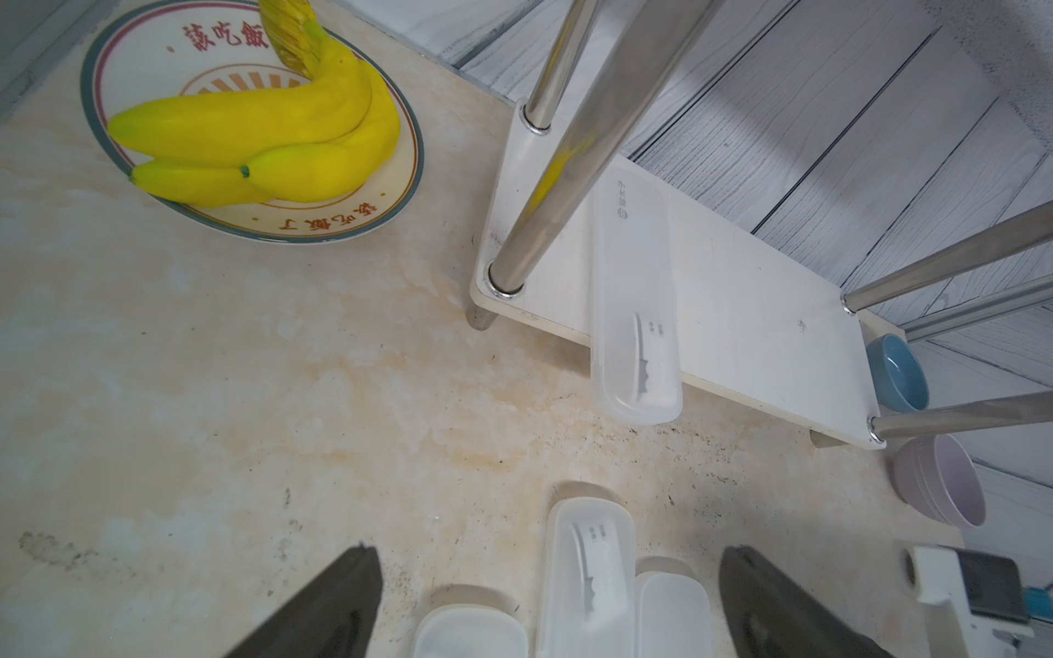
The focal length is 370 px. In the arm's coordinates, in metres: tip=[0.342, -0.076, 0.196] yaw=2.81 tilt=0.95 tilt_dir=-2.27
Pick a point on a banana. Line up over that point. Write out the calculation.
Banana: at (210, 129)
Going straight down, the gripper lands at: (415, 531)
Gap right in the image ≈ -0.144 m
Gap up in the image ≈ 0.191 m
Image right, in the arm's axes = (cos(yaw), sin(yaw)) = (cos(2.81), sin(2.81)) = (-0.946, 0.326)
Image up, in the arm's axes = (-sin(yaw), cos(yaw)) = (-0.326, -0.946)
Move = gap right × image right + gap up × image up = -0.144 × (-0.946, 0.326) + 0.191 × (-0.326, -0.946) = (0.074, -0.228) m
Goal = tip + move = (0.342, -0.076) + (0.074, -0.228) = (0.416, -0.304) m
Length of the move = √(0.074² + (-0.228)²) = 0.240 m
Lined up before moving (within 0.02 m)? 0.240 ≥ 0.02, so no
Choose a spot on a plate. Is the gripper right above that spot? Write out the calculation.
Plate: at (177, 46)
Going straight down, the gripper lands at: (415, 531)
Gap right in the image ≈ -0.201 m
Gap up in the image ≈ 0.294 m
Image right, in the arm's axes = (cos(yaw), sin(yaw)) = (cos(2.81), sin(2.81)) = (-0.946, 0.326)
Image up, in the arm's axes = (-sin(yaw), cos(yaw)) = (-0.326, -0.946)
Move = gap right × image right + gap up × image up = -0.201 × (-0.946, 0.326) + 0.294 × (-0.326, -0.946) = (0.094, -0.344) m
Goal = tip + move = (0.342, -0.076) + (0.094, -0.344) = (0.436, -0.420) m
Length of the move = √(0.094² + (-0.344)²) = 0.357 m
Lined up (within 0.02 m)? 0.357 ≥ 0.02, so no
